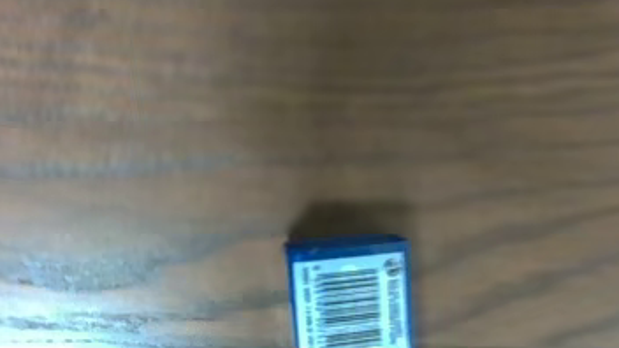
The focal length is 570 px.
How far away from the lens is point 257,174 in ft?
0.635

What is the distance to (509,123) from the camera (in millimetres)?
202

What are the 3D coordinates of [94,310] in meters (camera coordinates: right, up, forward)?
(-0.070, -0.045, 0.189)

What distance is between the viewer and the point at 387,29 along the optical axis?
0.644 ft

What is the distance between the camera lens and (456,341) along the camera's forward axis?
0.667 ft

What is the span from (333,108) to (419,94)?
0.031 m

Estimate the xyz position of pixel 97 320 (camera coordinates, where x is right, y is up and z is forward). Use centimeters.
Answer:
(-6.9, -4.8, 18.9)

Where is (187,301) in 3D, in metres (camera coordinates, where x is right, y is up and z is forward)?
(-0.041, -0.043, 0.193)

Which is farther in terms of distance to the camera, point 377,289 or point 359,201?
point 359,201

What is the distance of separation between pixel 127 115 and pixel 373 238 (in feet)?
0.293

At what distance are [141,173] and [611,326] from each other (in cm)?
18.2

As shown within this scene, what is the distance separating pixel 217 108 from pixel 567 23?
12.8cm

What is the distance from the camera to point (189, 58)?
19.0 centimetres

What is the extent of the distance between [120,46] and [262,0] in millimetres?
48

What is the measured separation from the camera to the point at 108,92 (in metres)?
0.188

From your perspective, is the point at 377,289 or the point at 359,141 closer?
the point at 377,289

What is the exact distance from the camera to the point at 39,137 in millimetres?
186

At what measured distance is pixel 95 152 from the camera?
0.188 metres

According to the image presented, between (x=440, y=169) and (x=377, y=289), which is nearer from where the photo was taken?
(x=377, y=289)

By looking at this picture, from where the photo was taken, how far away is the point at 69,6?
7.31 inches

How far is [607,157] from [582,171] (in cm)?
1.1
